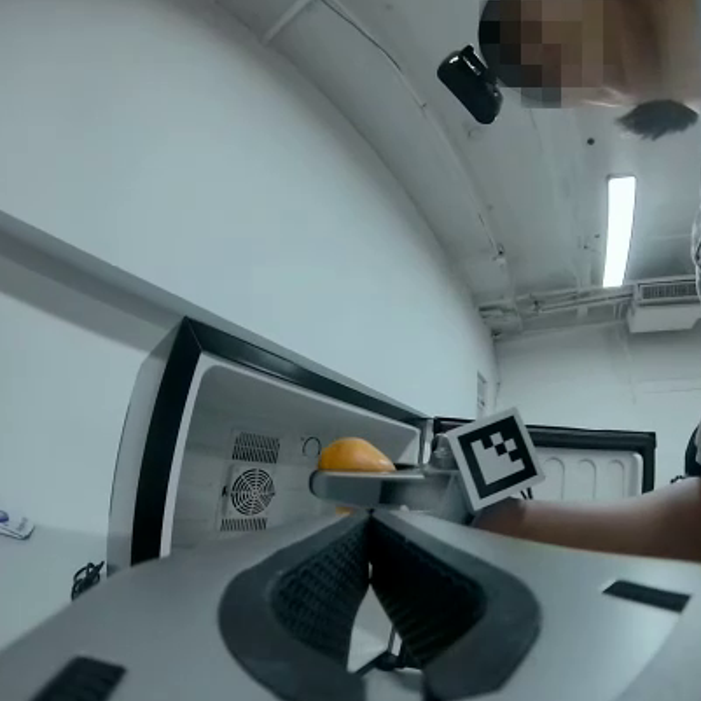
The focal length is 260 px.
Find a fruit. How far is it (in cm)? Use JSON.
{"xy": [353, 453], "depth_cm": 25.0}
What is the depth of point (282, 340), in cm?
93.7
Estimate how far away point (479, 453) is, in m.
0.194
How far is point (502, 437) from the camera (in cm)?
19.5
